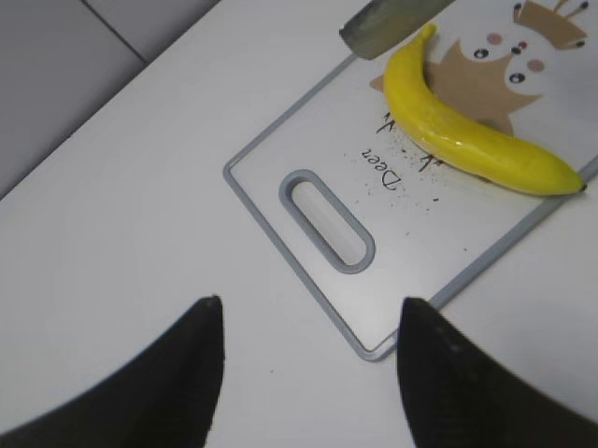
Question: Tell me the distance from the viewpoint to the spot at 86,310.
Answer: 0.46 m

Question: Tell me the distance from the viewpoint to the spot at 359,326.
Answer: 0.35 m

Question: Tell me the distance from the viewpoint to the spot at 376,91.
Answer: 0.42 m

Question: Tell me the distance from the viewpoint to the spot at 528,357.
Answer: 0.32 m

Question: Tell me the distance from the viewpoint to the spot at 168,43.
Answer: 0.55 m

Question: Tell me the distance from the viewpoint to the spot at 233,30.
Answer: 0.52 m

